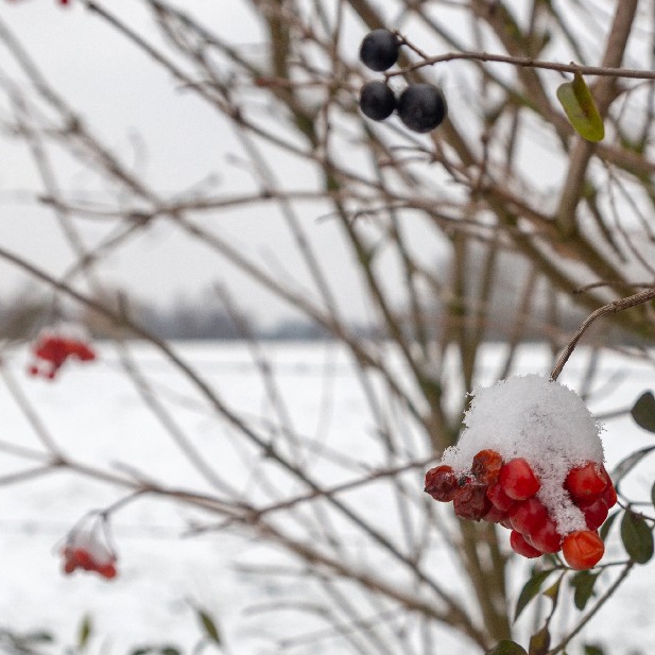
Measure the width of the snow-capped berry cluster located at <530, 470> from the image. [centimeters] roughly 3.7 cm
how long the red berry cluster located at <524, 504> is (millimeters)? roughly 32 mm
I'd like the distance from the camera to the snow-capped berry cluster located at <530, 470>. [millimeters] roughly 198 mm
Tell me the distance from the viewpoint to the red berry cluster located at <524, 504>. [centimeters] roughly 20.3 cm
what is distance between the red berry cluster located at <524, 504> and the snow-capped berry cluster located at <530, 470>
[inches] roughly 0.3 in
